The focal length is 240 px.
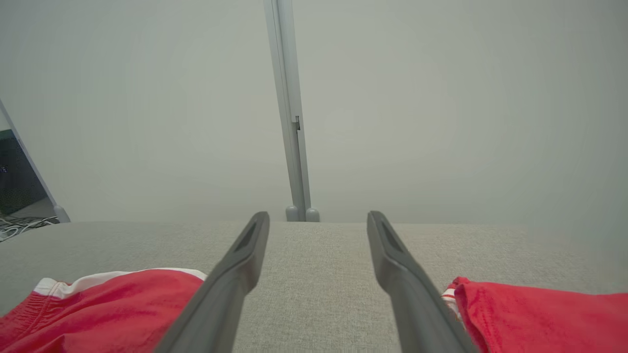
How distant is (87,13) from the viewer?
60.6 cm

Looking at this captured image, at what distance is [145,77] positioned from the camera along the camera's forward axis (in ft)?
2.15

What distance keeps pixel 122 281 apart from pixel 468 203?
71.2 centimetres

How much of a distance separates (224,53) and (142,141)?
0.39 meters

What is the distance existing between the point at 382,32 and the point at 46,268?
0.72 m

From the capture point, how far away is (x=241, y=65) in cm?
59.7

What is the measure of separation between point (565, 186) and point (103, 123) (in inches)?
51.04

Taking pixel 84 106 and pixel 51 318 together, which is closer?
pixel 51 318

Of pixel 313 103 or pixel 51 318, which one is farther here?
pixel 313 103

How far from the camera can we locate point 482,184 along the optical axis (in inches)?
23.43

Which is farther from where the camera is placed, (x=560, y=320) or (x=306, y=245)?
(x=306, y=245)

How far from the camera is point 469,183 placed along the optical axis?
599mm

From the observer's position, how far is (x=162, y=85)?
0.66 metres

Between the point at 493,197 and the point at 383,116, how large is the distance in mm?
352

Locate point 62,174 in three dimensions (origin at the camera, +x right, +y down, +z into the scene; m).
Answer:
(-0.932, -0.073, 0.867)

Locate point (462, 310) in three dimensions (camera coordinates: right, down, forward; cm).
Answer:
(12.7, 9.8, 20.0)

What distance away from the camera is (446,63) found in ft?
1.65

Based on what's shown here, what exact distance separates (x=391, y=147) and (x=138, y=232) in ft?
1.87

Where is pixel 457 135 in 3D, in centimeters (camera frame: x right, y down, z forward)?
(34.0, -13.8, 55.8)

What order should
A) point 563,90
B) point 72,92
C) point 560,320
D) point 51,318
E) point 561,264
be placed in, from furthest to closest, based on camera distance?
point 72,92 → point 563,90 → point 561,264 → point 51,318 → point 560,320

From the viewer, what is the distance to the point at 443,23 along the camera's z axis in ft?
1.56

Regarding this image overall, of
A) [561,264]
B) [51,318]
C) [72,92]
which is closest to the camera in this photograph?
[51,318]

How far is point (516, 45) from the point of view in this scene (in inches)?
18.29
